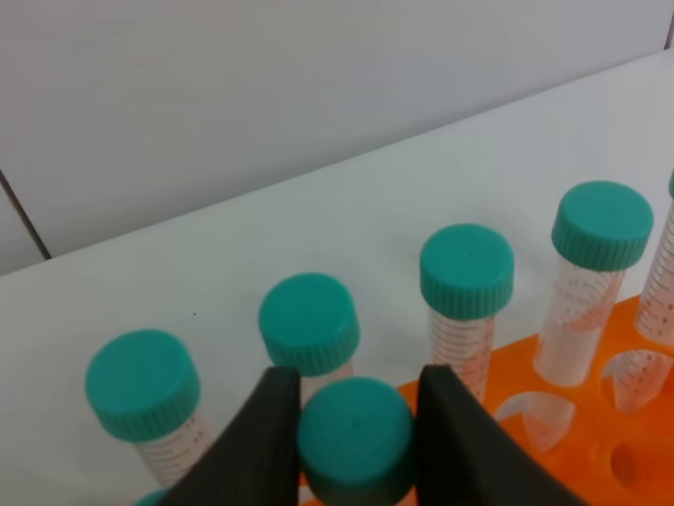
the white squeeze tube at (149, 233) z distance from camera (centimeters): Not in view.
